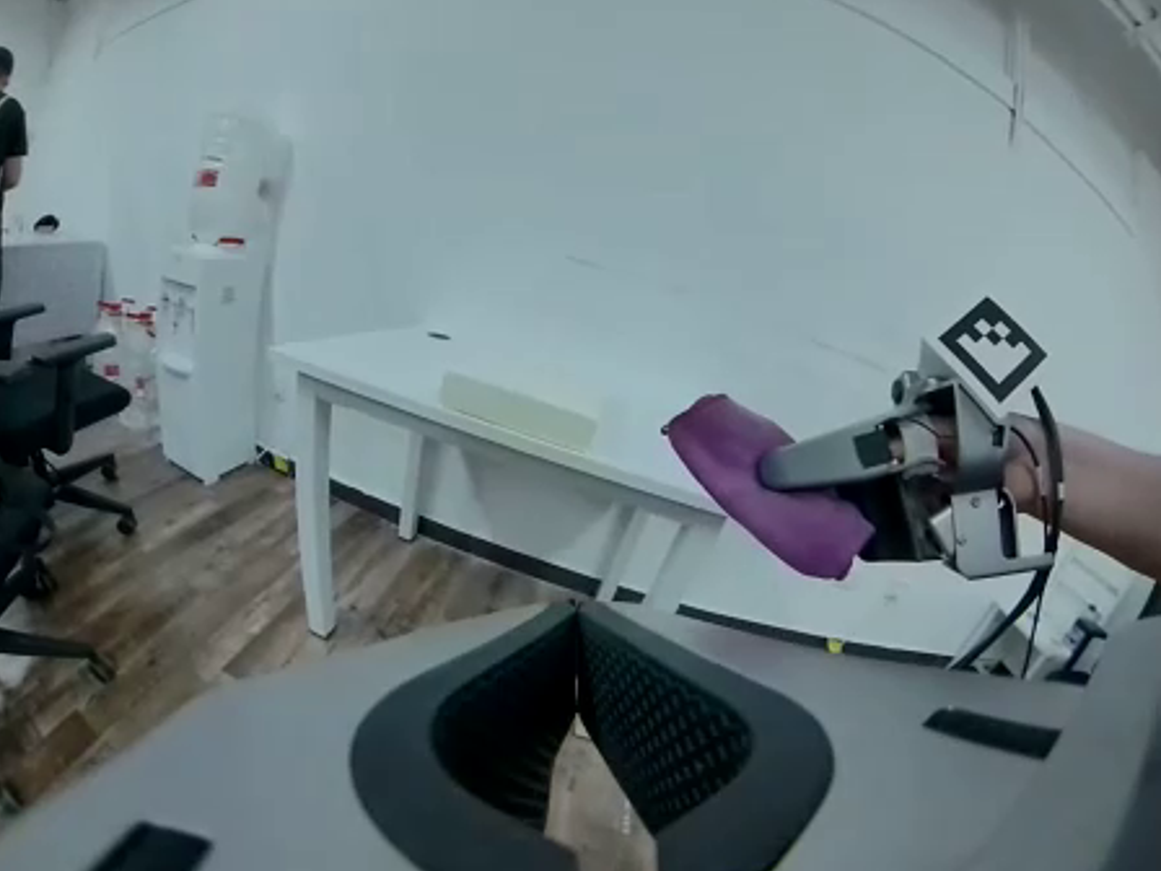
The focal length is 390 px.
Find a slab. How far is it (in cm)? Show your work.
Location: (517, 408)
Edge pixels: (442, 389), (592, 437)
Apparent size = √((592 − 442)² + (437 − 389)²) = 157 px
Real size ≈ 24.4 cm
Distance from the camera = focal length × real size / apparent size = 390 × 24.4 / 157 = 60.6 cm
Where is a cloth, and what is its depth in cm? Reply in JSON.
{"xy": [758, 493], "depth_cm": 23.5}
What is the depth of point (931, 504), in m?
0.194
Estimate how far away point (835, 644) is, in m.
1.302
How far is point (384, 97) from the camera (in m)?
1.003
